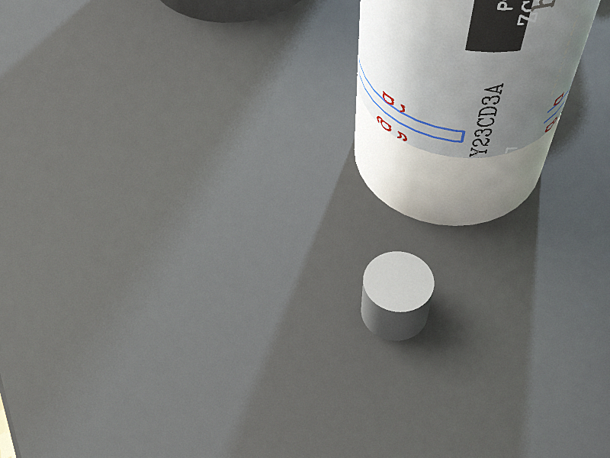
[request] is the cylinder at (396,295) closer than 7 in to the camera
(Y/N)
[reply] N.
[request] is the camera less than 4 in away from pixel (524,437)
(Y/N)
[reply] N.
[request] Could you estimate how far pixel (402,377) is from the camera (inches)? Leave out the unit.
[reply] 10.7
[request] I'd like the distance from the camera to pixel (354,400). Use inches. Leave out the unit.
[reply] 10.6
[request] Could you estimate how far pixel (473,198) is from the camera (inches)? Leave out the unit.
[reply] 11.6
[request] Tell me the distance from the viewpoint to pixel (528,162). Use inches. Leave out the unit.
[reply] 11.4
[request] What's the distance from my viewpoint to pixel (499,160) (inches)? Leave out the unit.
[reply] 11.0
